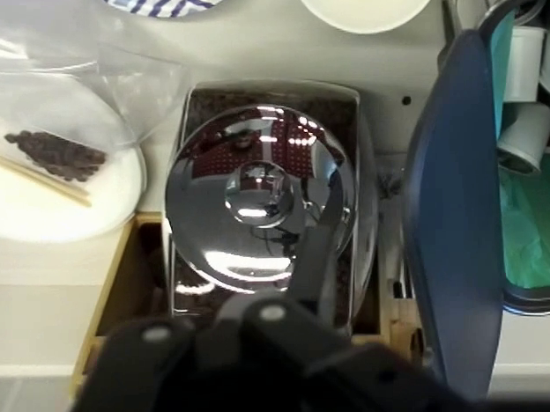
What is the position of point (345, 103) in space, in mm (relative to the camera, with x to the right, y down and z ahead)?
(53, -78, 484)

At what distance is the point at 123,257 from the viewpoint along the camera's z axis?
0.640m

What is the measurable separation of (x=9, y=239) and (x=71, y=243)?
6.2 cm

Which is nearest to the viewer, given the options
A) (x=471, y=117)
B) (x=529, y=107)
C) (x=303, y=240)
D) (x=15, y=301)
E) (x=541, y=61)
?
(x=303, y=240)

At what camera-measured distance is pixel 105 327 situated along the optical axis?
594mm

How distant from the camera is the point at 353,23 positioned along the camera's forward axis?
0.387 meters

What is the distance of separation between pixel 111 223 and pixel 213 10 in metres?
0.265

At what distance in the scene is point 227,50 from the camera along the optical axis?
53.5 centimetres

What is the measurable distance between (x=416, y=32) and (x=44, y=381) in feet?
1.671

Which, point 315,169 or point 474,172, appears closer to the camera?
point 474,172

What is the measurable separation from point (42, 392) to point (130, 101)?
0.338 m

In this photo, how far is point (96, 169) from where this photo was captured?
63.7 cm

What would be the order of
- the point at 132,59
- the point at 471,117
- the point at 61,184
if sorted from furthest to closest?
the point at 61,184
the point at 132,59
the point at 471,117

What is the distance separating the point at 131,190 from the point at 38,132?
97 mm

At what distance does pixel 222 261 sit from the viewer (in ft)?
1.437

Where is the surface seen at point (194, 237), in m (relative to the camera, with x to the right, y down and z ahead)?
(-0.051, 0.020, 0.437)

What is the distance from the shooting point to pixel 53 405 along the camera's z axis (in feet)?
2.263

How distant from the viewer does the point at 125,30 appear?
50.3 centimetres

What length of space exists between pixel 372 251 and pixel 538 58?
20.2cm

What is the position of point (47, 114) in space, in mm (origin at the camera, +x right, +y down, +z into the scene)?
(-181, -75, 560)

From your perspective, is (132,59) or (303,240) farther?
(132,59)

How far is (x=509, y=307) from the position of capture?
41.4cm

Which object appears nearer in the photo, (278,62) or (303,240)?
(303,240)
